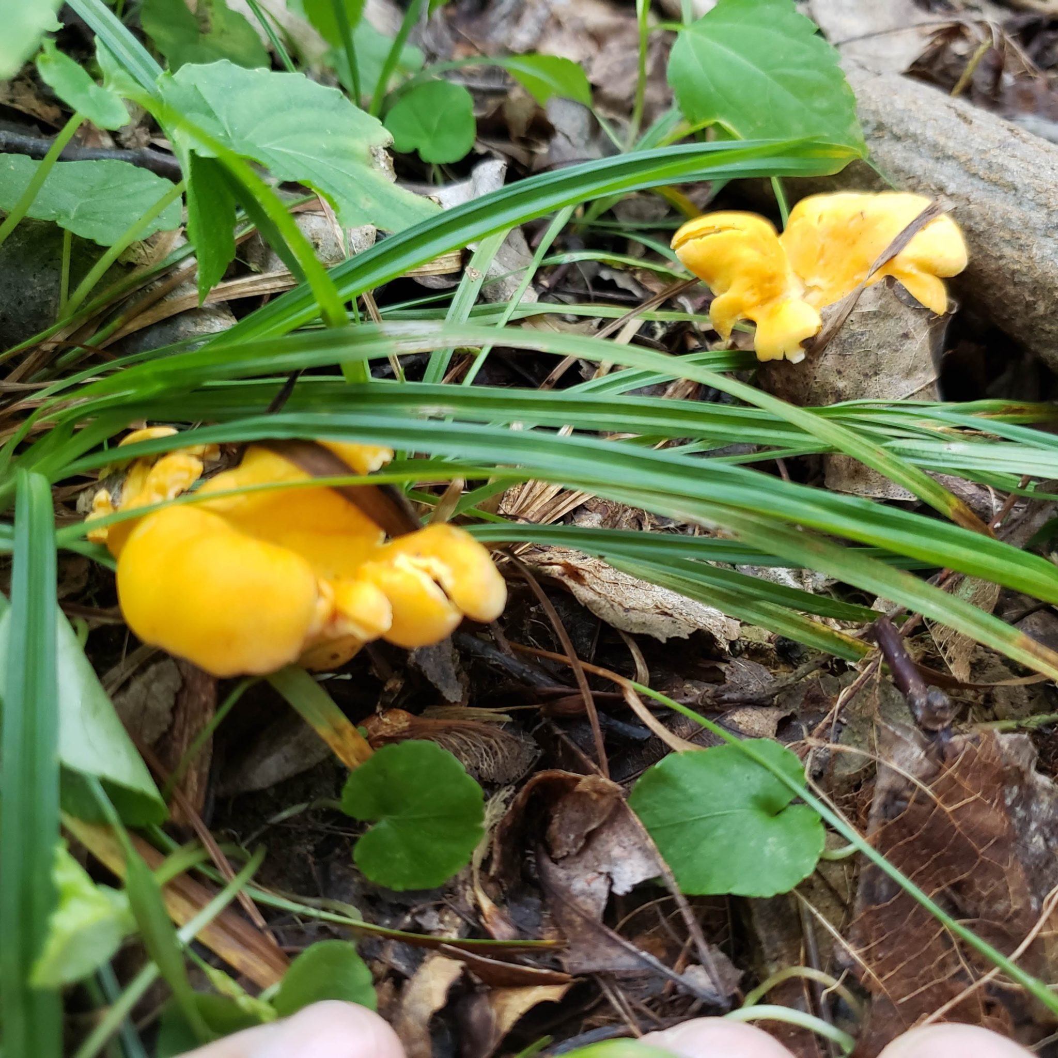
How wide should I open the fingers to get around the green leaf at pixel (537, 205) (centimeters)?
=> I'd say 0.7 centimeters.
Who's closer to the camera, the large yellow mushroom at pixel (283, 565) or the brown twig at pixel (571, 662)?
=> The large yellow mushroom, I think.
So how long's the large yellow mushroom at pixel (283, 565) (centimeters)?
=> My estimate is 5.3 centimeters.
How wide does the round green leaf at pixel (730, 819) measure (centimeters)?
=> 2.4 centimeters wide.
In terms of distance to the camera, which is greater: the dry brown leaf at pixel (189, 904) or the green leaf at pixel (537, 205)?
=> The green leaf is more distant.
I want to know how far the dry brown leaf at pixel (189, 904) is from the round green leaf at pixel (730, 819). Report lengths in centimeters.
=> Approximately 7.6 centimeters.
